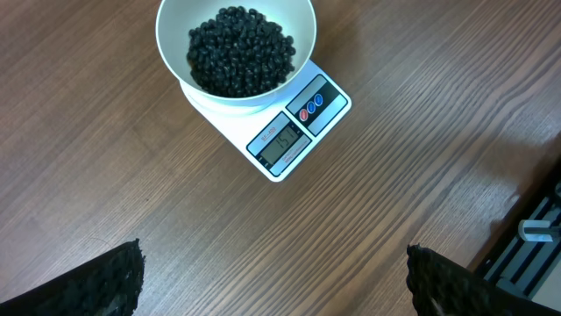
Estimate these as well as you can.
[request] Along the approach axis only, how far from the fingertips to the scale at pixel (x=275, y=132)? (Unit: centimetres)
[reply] Approximately 26.8cm.
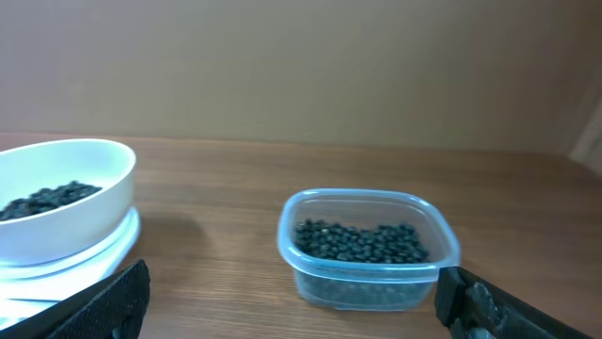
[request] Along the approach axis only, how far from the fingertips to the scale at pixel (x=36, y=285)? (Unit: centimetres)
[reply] Approximately 13.1cm.
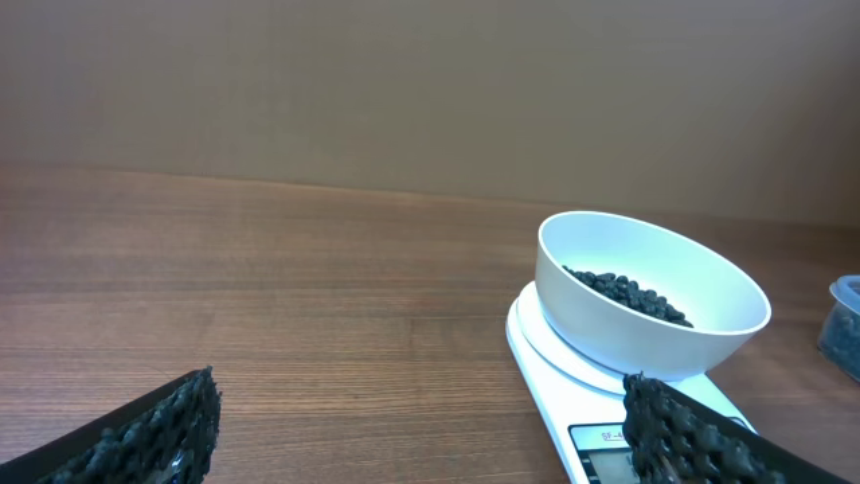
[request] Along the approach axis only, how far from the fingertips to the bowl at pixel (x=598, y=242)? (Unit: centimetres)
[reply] Approximately 29.5cm.
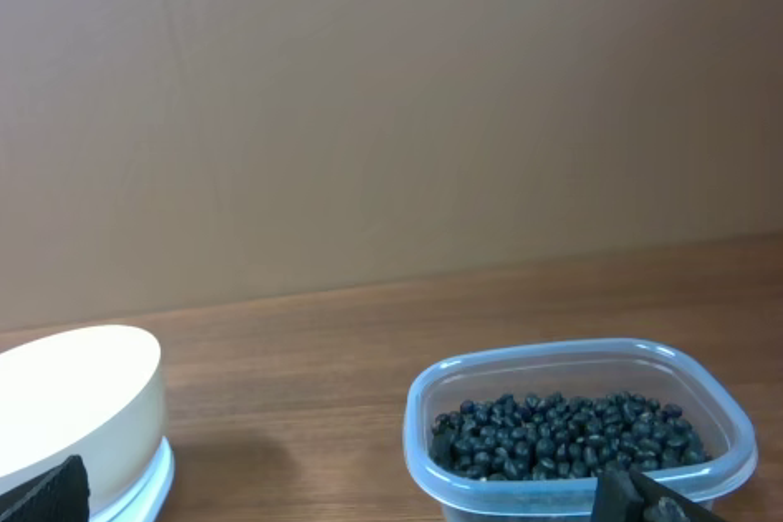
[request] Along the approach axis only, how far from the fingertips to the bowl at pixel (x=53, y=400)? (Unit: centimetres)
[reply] Approximately 26.3cm.
